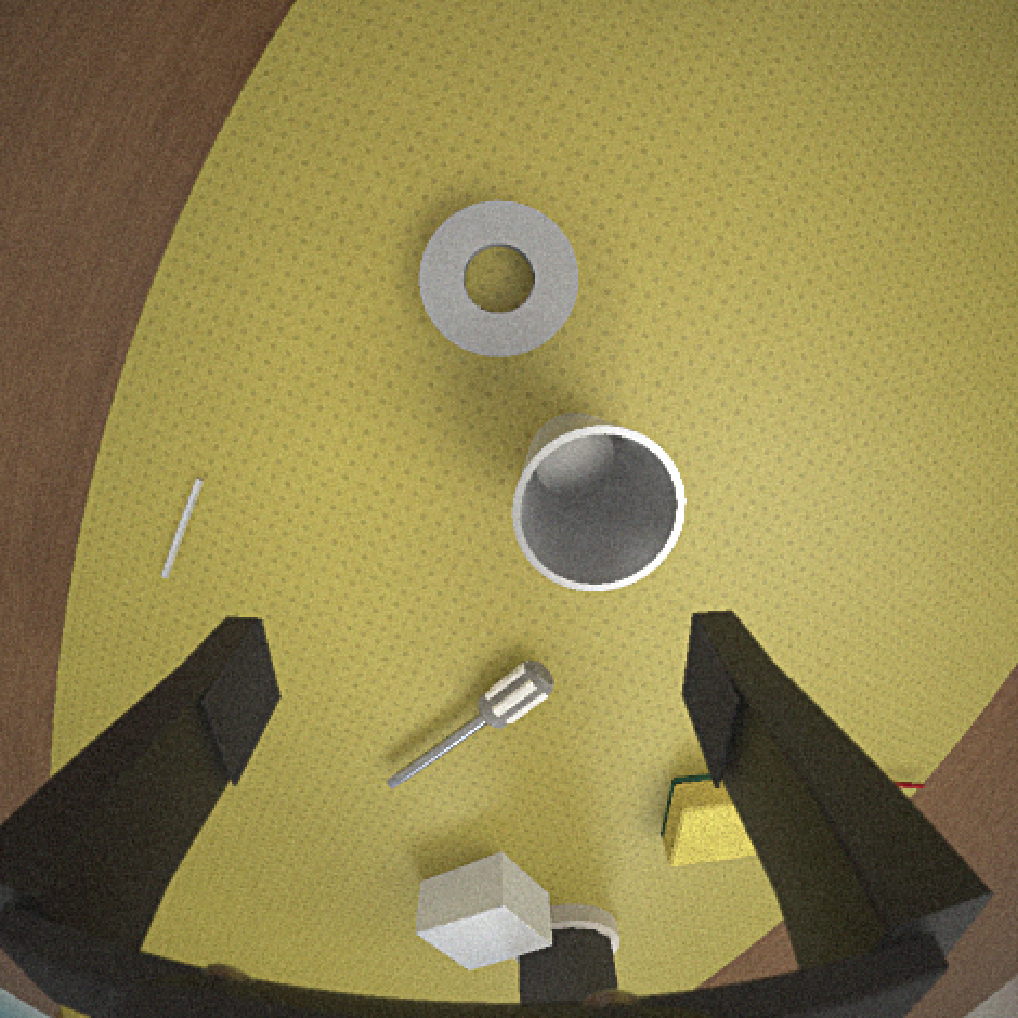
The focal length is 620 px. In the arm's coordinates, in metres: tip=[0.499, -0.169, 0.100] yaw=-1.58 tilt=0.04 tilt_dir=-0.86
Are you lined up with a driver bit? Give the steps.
Driver bit: pixel (183, 527)
Going straight down, the gripper lands at: (487, 445)
Offset right in the image ≈ -0.172 m
Offset up in the image ≈ -0.037 m
Image right, in the arm's axes = (cos(yaw), sin(yaw)) = (cos(-1.58), sin(-1.58)) = (-0.009, -1.000)
Image up, in the arm's axes = (-sin(yaw), cos(yaw)) = (1.000, -0.009)
Move = offset right × image right + offset up × image up = -0.172 × (-0.009, -1.000) + (-0.037) × (1.000, -0.009) = (-0.035, 0.172) m
New position = tip + move = (0.499, -0.169) + (-0.035, 0.172) = (0.464, 0.003) m
Length of the move = √((-0.035)² + 0.172²) = 0.176 m
Lined up (within 0.02 m)? 0.176 ≥ 0.02, so no
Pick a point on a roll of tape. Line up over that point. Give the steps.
Roll of tape: pixel (479, 235)
Going straight down, the gripper lands at: (487, 445)
Offset right in the image ≈ 0.000 m
Offset up in the image ≈ 0.101 m
Image right, in the arm's axes = (cos(yaw), sin(yaw)) = (cos(-1.58), sin(-1.58)) = (-0.009, -1.000)
Image up, in the arm's axes = (-sin(yaw), cos(yaw)) = (1.000, -0.009)
Move = offset right × image right + offset up × image up = 0.000 × (-0.009, -1.000) + 0.101 × (1.000, -0.009) = (0.101, -0.001) m
New position = tip + move = (0.499, -0.169) + (0.101, -0.001) = (0.600, -0.170) m
Length of the move = √(0.101² + (-0.001)²) = 0.101 m
Lined up before moving (within 0.02 m)? 0.101 ≥ 0.02, so no
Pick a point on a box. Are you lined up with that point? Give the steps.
Box: pixel (484, 912)
Going straight down, the gripper lands at: (487, 445)
Offset right in the image ≈ -0.015 m
Offset up in the image ≈ -0.301 m
Image right, in the arm's axes = (cos(yaw), sin(yaw)) = (cos(-1.58), sin(-1.58)) = (-0.009, -1.000)
Image up, in the arm's axes = (-sin(yaw), cos(yaw)) = (1.000, -0.009)
Move = offset right × image right + offset up × image up = -0.015 × (-0.009, -1.000) + (-0.301) × (1.000, -0.009) = (-0.301, 0.018) m
New position = tip + move = (0.499, -0.169) + (-0.301, 0.018) = (0.198, -0.151) m
Length of the move = √((-0.301)² + 0.018²) = 0.302 m
Lined up (within 0.02 m)? 0.302 ≥ 0.02, so no
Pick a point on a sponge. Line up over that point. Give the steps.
Sponge: pixel (702, 824)
Going straight down, the gripper lands at: (487, 445)
Offset right in the image ≈ 0.128 m
Offset up in the image ≈ -0.243 m
Image right, in the arm's axes = (cos(yaw), sin(yaw)) = (cos(-1.58), sin(-1.58)) = (-0.009, -1.000)
Image up, in the arm's axes = (-sin(yaw), cos(yaw)) = (1.000, -0.009)
Move = offset right × image right + offset up × image up = 0.128 × (-0.009, -1.000) + (-0.243) × (1.000, -0.009) = (-0.244, -0.126) m
New position = tip + move = (0.499, -0.169) + (-0.244, -0.126) = (0.255, -0.295) m
Length of the move = √((-0.244)² + (-0.126)²) = 0.275 m
Lined up before moving (within 0.02 m)? 0.275 ≥ 0.02, so no
